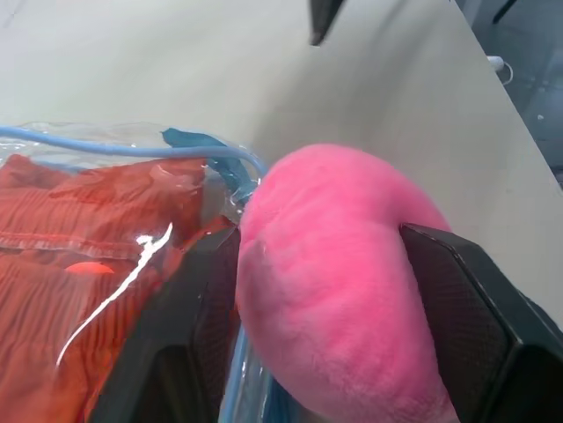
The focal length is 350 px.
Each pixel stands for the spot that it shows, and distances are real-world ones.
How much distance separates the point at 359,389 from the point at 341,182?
0.05 metres

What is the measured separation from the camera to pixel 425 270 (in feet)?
0.27

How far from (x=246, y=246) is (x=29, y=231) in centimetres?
11.4

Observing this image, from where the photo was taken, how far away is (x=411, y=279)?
0.09 m

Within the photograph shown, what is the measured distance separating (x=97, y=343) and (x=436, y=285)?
11.6cm

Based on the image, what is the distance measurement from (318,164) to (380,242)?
3.2cm

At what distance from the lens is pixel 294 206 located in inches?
3.82

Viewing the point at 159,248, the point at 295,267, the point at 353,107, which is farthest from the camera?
the point at 353,107

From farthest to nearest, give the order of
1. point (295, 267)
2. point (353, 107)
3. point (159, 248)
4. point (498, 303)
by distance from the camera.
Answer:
1. point (353, 107)
2. point (159, 248)
3. point (295, 267)
4. point (498, 303)

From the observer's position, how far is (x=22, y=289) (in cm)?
13.6

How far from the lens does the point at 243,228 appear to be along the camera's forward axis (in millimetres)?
106

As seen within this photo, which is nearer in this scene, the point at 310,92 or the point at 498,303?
the point at 498,303

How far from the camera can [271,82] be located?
0.23 m

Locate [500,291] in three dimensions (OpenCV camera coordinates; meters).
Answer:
(0.040, 0.014, 0.063)

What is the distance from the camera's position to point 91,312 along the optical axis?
0.424 ft

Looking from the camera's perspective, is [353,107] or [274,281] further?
[353,107]

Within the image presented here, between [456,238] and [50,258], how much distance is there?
15.1 cm

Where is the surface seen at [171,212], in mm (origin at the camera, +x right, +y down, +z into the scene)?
(-49, 0, 157)

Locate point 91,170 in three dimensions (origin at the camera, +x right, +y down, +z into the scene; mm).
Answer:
(-98, -22, 177)

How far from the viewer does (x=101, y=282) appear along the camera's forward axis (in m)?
0.14

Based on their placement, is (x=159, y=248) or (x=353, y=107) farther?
(x=353, y=107)

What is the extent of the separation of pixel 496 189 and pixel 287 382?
135 millimetres

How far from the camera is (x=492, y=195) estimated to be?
15.9 centimetres
